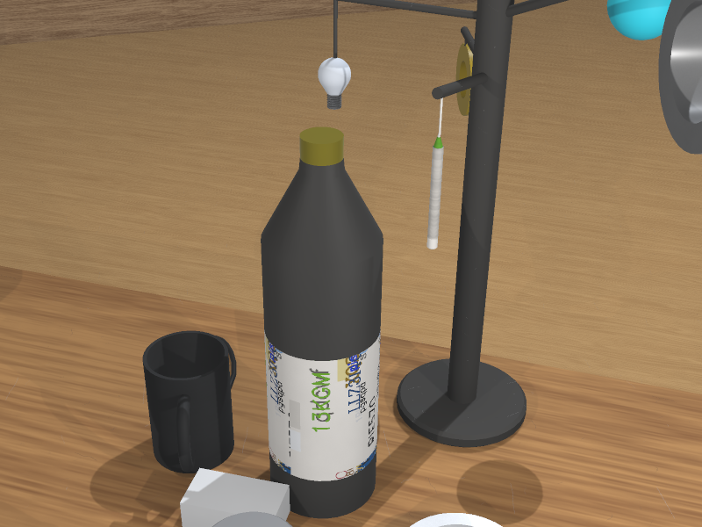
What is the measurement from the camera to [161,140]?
3037 mm

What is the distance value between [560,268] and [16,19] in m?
2.512

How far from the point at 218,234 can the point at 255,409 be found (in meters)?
1.649

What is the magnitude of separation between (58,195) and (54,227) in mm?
194

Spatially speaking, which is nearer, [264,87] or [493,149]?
[493,149]

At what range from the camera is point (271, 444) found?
30.39 inches

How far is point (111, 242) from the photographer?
2.466m

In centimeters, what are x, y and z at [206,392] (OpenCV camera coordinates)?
(-11.7, 10.4, 78.3)

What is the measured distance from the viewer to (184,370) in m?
0.846

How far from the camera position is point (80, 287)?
1.073 metres

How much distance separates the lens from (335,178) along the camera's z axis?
0.659 m

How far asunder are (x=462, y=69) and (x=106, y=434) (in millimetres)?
448

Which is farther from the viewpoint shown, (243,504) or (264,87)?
(264,87)

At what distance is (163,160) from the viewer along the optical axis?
2906 millimetres

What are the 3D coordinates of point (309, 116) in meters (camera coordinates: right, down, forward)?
(-0.138, -0.488, 3.222)

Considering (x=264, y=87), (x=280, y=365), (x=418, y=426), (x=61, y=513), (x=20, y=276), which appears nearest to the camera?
(x=280, y=365)

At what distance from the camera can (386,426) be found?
875mm
